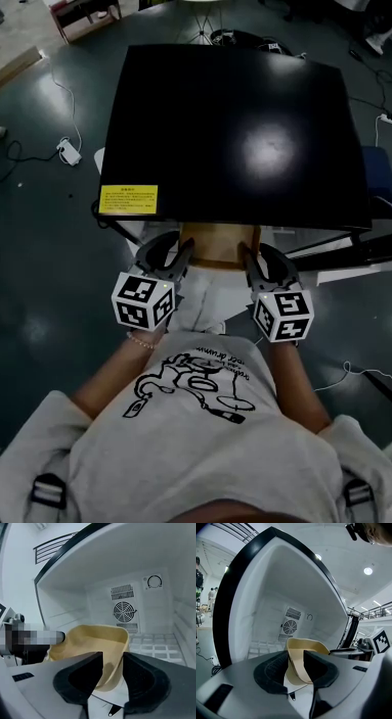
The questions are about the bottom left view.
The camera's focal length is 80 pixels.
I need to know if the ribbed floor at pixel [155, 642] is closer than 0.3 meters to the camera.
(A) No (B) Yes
(B)

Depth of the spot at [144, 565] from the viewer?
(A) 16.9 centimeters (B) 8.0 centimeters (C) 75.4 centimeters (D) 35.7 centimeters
(A)

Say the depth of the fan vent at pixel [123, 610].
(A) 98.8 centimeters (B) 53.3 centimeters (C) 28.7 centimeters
(C)

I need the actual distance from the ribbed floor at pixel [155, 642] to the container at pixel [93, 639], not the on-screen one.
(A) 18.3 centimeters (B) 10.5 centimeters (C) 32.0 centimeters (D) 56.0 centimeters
(A)

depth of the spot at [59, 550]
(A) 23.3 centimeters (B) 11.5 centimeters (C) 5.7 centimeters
(B)

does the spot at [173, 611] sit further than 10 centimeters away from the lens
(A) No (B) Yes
(B)

